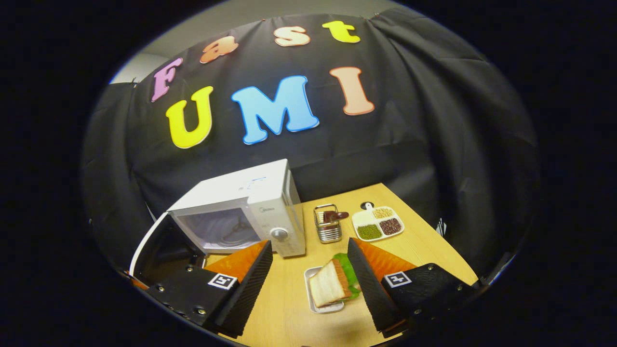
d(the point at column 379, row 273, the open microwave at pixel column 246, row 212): 34.7 centimetres
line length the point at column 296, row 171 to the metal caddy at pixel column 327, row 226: 33.4 centimetres
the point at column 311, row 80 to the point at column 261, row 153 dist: 44.2 centimetres
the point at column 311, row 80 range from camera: 57.3 centimetres
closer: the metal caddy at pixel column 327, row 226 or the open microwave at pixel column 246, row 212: The open microwave
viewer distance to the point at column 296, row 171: 68.6 centimetres
